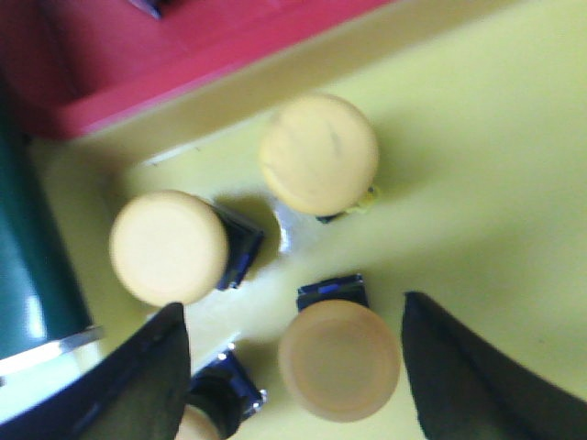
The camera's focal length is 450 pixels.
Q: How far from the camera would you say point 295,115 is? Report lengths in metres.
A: about 0.143 metres
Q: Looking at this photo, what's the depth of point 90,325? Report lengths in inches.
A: about 6.6 inches
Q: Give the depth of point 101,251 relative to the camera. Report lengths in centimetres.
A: about 21.4 centimetres
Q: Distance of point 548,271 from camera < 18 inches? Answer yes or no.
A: yes
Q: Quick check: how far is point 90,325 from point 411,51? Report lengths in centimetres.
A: about 18.0 centimetres
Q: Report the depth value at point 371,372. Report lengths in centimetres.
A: about 14.0 centimetres
